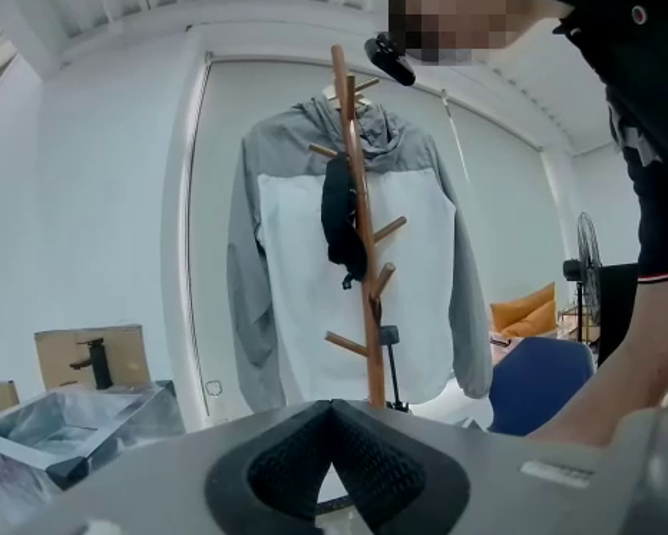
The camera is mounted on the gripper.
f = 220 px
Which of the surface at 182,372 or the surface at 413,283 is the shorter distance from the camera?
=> the surface at 413,283
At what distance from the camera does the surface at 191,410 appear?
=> 631mm
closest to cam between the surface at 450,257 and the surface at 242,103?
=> the surface at 450,257
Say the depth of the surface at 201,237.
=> 852mm
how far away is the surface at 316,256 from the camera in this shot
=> 421mm
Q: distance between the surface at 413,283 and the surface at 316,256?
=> 201mm
